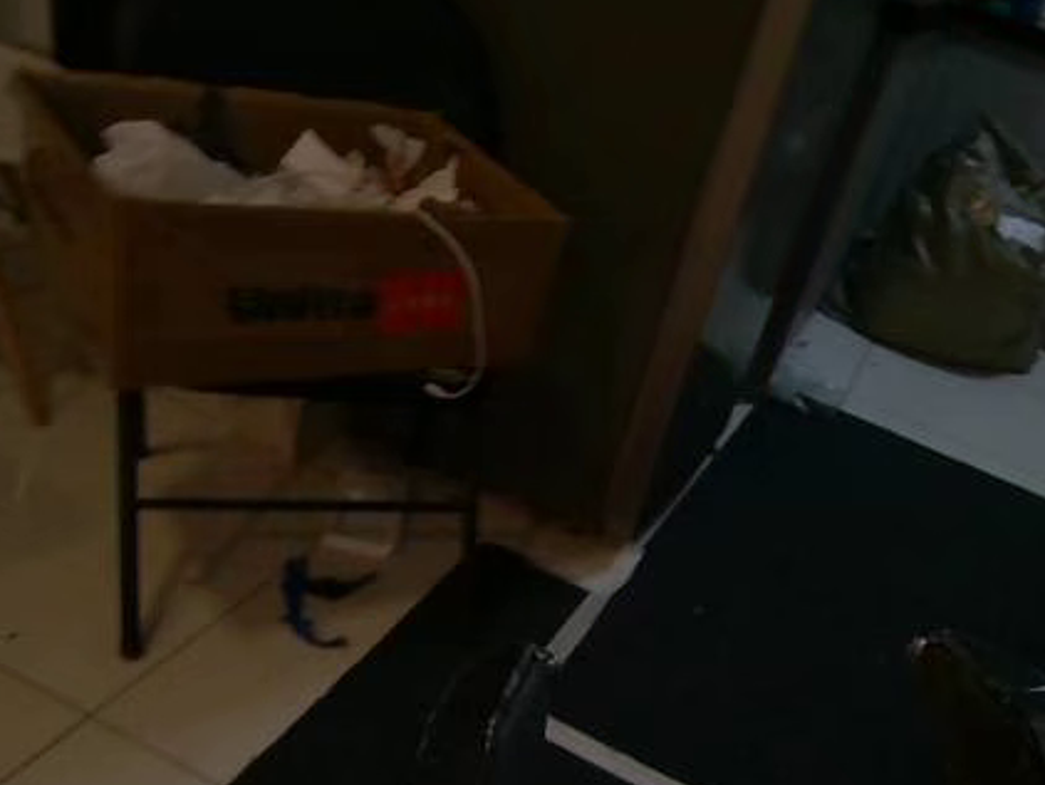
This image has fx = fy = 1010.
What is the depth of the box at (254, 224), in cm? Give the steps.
Actual size: about 48.8 cm
Opposite edges: (37, 232), (560, 215)
Size in pixels = sqrt((560 - 37)^2 + (232 - 215)^2) = 523 px
Depth = focal length * actual size / size in pixels = 1010 * 48.8 / 523 = 94.2 cm
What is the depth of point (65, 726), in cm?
101.3
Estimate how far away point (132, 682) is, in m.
1.08
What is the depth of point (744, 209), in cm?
121.9
